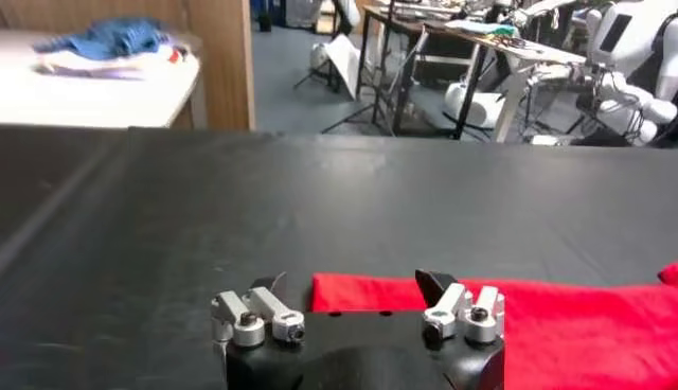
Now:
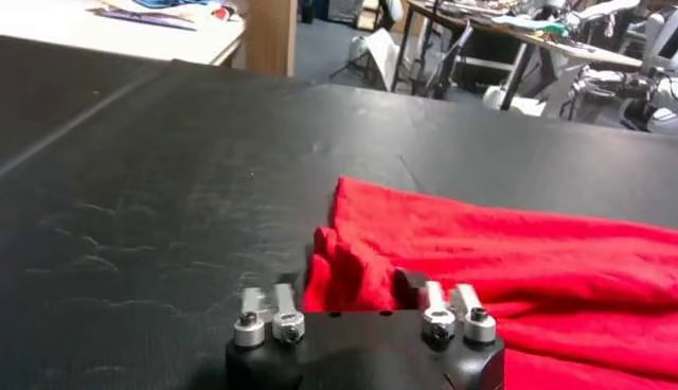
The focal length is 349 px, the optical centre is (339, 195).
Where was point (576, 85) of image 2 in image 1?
[530, 80]
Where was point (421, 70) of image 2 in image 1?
[382, 77]
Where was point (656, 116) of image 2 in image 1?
[603, 107]
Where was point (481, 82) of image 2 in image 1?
[442, 77]
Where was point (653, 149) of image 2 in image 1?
[599, 167]
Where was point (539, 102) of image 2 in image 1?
[499, 97]
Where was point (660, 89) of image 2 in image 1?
[604, 83]
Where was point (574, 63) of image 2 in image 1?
[525, 63]
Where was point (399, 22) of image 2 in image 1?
[357, 26]
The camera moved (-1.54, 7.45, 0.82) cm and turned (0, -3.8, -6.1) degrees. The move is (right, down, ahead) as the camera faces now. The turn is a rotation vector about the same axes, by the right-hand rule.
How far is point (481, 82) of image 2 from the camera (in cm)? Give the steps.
In image 1: (442, 77)
Lens distortion: small
Corrected for the turn = (442, 77) rotated by (0, 3.8, 6.1) degrees = (480, 87)
Parallax in y = 87 - 82 = 5 px, too small to triangulate
Estimated depth ≈ 381.0 cm
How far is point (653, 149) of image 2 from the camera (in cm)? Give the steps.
In image 1: (599, 167)
Lens distortion: small
Corrected for the turn = (599, 167) rotated by (0, 3.8, 6.1) degrees = (639, 196)
Parallax in y = 196 - 149 = 47 px
Pixels from centre = 196 - 195 = 1 px
Depth = (focal length * move down - pixels from centre * move ahead) / parallax = (349 * 7.45 - 1 * 0.82) / 47 = (2600.05 - 0.82) / 47 = 2599.23 / 47 = 55.3 cm
